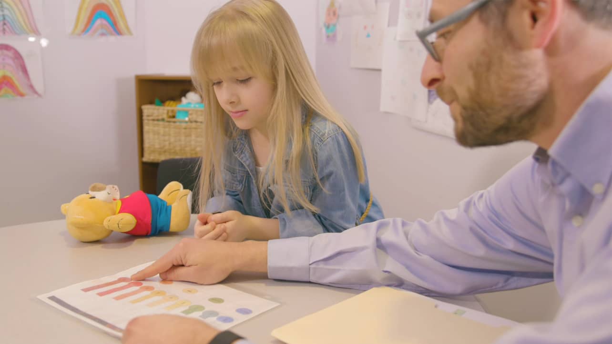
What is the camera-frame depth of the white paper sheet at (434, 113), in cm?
163.3
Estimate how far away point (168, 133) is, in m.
2.660
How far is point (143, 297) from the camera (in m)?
0.785
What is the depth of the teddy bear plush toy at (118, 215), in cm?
109.6
